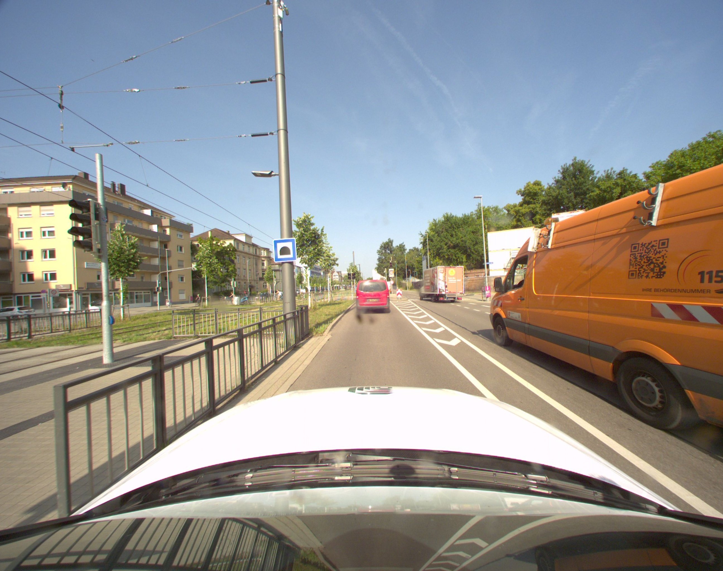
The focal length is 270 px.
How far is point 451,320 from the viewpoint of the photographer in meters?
11.1

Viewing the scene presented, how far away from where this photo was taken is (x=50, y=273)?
34209mm

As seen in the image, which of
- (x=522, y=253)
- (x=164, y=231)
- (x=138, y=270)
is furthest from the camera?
(x=164, y=231)

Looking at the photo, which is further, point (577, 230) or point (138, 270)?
point (138, 270)

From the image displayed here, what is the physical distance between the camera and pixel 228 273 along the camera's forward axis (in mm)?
59002

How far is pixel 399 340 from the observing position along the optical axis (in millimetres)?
7368

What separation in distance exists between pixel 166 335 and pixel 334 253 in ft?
56.2

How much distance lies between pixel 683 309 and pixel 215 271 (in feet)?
98.0

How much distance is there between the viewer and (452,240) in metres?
53.5

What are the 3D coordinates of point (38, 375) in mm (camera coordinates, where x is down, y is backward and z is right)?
(1735, -5204, -6304)

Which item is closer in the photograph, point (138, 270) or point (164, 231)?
point (138, 270)

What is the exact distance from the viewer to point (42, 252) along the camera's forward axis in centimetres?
3415

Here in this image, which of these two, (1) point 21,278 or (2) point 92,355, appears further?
(1) point 21,278

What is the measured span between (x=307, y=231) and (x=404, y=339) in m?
12.2

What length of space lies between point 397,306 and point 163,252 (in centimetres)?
4694

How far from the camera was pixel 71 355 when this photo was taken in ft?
23.6

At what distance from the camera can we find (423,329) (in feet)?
29.7

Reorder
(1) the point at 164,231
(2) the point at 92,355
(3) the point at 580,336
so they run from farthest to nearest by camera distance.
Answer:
(1) the point at 164,231 → (2) the point at 92,355 → (3) the point at 580,336

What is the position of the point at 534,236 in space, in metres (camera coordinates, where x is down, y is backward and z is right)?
(-0.85, -4.92, 3.05)

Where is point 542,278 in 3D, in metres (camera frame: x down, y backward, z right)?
(-0.09, -4.73, 3.08)

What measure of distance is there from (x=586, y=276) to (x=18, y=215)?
56.6 metres

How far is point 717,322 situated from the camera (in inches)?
87.9

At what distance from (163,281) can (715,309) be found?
2377 inches
